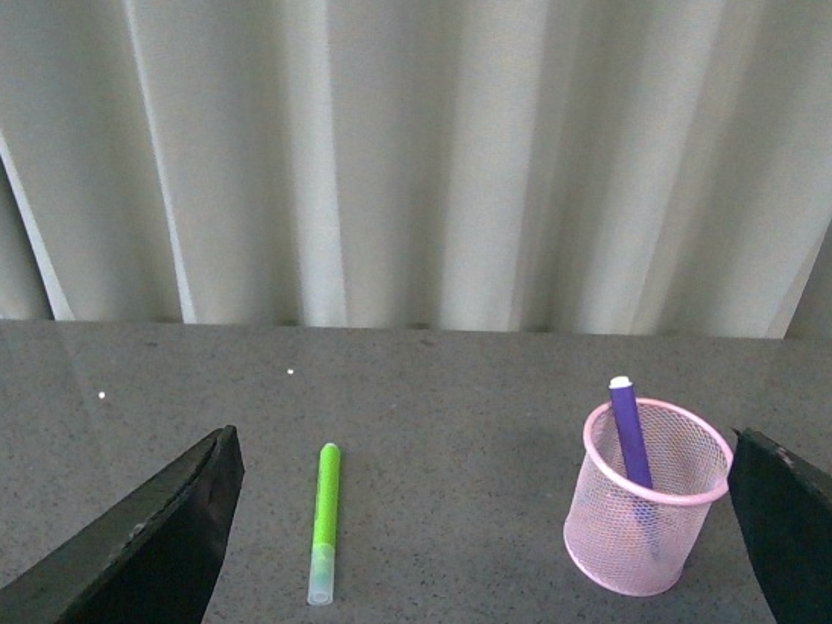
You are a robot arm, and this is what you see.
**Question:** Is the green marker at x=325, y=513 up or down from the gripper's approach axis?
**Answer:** down

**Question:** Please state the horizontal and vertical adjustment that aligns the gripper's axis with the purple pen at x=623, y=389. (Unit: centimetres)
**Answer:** 11.9 cm to the right and 16.0 cm down

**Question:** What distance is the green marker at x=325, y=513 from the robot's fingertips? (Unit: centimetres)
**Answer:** 34.8 cm

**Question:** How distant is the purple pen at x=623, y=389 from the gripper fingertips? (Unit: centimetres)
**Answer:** 31.0 cm

